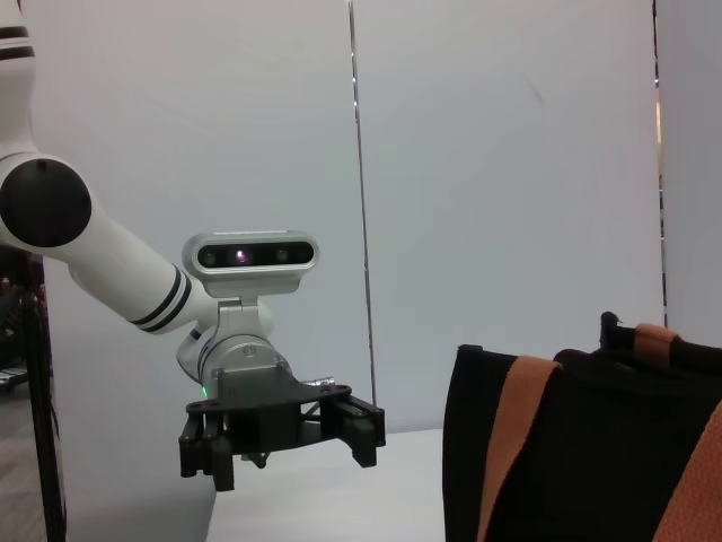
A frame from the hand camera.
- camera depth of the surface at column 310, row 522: 63.7 centimeters.
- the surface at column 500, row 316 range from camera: 89.9 centimeters.
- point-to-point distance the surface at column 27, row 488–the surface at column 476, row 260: 181.0 centimeters.
